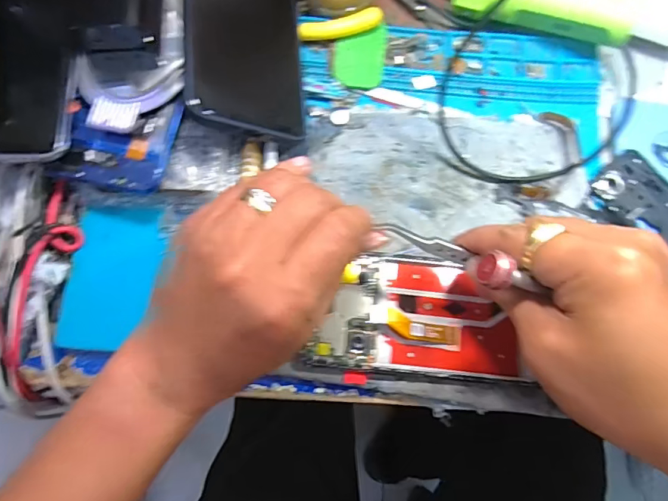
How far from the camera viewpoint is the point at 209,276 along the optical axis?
0.187m

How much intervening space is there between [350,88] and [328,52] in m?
0.033

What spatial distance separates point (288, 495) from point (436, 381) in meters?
0.296

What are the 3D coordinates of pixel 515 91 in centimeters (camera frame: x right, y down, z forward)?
(13.2, -11.6, 32.5)

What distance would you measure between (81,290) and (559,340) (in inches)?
10.69

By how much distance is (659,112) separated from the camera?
322mm

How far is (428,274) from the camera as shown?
28.7 cm

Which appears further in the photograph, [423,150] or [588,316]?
[423,150]

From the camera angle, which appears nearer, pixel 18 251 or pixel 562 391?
pixel 562 391

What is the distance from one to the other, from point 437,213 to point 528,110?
0.343ft

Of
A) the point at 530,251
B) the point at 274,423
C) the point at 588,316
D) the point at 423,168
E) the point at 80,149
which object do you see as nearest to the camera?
the point at 588,316

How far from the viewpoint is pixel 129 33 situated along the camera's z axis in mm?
260

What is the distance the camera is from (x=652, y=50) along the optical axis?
343 mm

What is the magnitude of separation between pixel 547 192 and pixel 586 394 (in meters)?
0.161

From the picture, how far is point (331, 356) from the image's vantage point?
0.266m

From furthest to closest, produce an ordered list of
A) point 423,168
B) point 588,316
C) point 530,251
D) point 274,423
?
point 274,423, point 423,168, point 530,251, point 588,316

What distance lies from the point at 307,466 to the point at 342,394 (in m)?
0.258

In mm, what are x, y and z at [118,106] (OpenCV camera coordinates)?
(-129, -86, 266)

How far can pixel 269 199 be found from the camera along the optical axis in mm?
203

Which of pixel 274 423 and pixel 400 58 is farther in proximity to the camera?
pixel 274 423

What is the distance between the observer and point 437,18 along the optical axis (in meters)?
0.330

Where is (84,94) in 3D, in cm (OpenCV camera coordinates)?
(-15.0, -9.4, 26.8)

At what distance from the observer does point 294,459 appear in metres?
0.489
